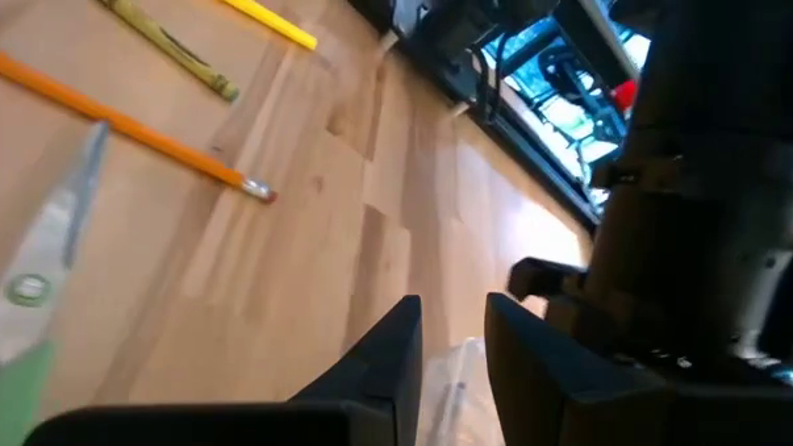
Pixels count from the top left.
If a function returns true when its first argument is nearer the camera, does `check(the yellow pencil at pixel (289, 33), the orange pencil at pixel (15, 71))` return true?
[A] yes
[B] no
B
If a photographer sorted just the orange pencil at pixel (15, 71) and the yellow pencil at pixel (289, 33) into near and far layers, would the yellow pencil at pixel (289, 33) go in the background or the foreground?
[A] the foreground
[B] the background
B
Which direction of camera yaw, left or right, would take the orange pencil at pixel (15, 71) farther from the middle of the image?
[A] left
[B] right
B
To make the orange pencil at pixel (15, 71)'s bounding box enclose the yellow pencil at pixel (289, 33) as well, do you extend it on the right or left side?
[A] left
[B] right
B
